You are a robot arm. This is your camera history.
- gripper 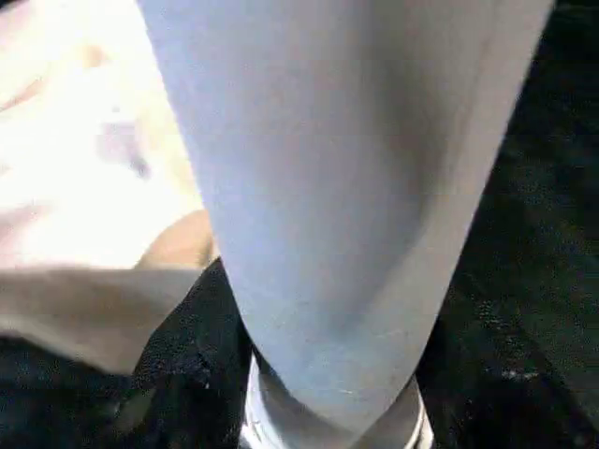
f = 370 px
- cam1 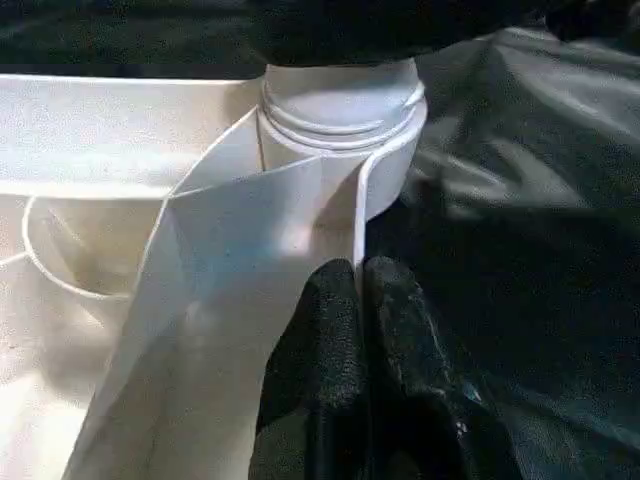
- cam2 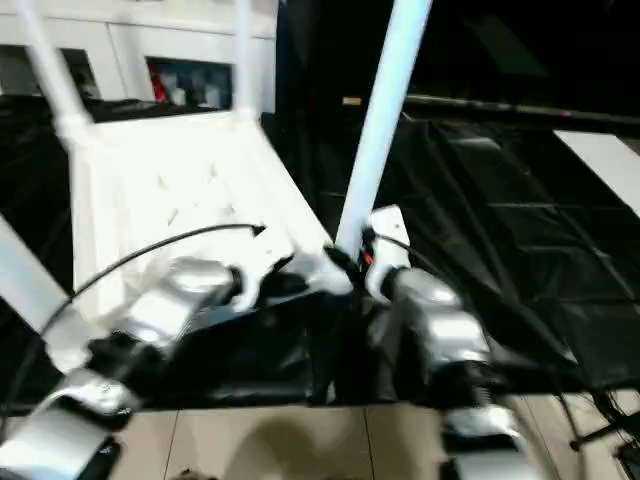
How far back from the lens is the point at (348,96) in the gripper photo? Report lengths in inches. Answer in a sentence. The camera sees the point at (348,96) in the gripper photo at a depth of 1.8 inches.
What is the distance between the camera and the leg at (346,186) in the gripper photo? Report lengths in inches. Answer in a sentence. From the look of it, the leg at (346,186) in the gripper photo is 2.1 inches from the camera.
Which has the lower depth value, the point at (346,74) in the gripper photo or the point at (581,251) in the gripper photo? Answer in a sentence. Comparing how far the point at (346,74) in the gripper photo and the point at (581,251) in the gripper photo are from the camera, the nearer is the point at (346,74) in the gripper photo.
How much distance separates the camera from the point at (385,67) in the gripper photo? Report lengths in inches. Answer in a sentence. The camera is separated from the point at (385,67) in the gripper photo by 1.7 inches.
